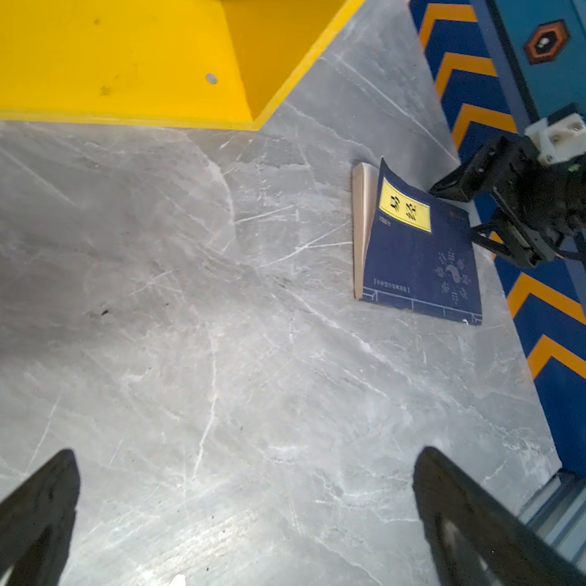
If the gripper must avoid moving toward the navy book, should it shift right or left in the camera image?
Left.
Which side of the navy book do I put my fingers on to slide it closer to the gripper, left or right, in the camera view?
Right.
